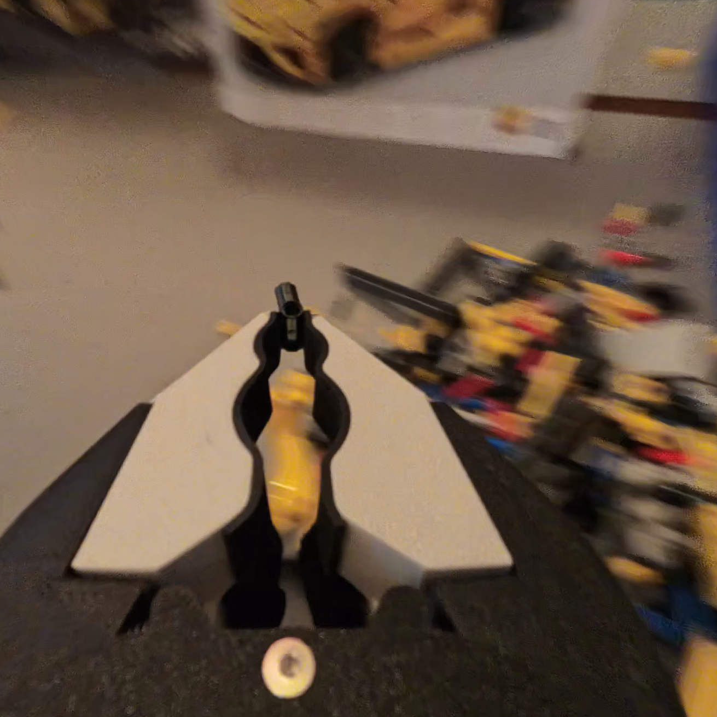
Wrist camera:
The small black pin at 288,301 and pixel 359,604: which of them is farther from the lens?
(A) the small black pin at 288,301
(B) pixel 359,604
B
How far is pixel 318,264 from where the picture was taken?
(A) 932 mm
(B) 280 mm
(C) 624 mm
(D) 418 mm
B
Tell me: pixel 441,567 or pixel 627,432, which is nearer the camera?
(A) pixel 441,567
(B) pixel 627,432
A
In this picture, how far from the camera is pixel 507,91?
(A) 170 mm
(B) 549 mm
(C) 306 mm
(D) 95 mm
C
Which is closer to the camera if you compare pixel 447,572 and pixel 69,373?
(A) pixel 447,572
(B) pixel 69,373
A
